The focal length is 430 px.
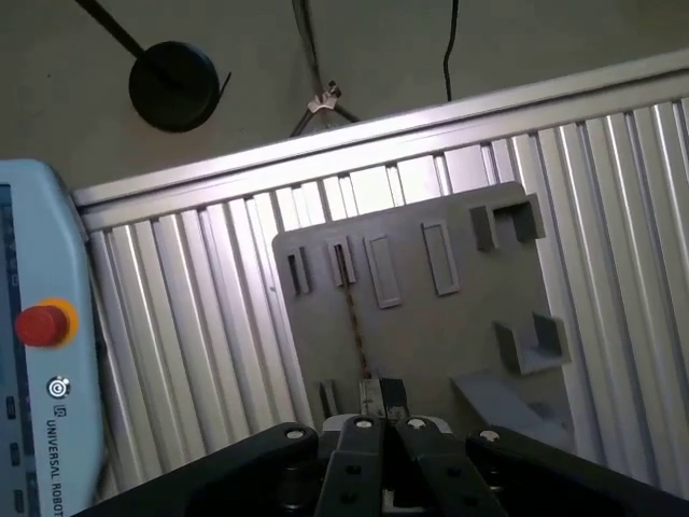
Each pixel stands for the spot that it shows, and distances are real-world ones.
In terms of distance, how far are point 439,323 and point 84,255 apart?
28.0 centimetres

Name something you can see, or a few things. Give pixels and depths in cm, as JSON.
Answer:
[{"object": "grey holder tray", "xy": [431, 345], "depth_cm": 34.1}]

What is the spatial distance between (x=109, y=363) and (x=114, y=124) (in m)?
1.012

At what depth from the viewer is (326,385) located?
334mm

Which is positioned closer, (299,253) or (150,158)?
(299,253)

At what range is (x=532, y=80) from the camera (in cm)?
111.5

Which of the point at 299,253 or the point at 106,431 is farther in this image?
the point at 106,431

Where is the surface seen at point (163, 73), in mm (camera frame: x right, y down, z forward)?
(-460, -478, 1066)

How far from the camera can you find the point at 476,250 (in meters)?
0.339

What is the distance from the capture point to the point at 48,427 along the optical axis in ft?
1.041

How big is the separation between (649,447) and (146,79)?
1241mm

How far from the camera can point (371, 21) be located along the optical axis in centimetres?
112.2

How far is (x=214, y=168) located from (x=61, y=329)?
0.164m

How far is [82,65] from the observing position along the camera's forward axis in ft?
3.741

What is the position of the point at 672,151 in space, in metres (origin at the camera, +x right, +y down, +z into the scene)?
(0.267, -0.091, 0.343)

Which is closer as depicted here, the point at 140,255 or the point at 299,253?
the point at 299,253

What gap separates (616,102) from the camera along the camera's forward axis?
0.343 meters

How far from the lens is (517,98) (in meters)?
0.342
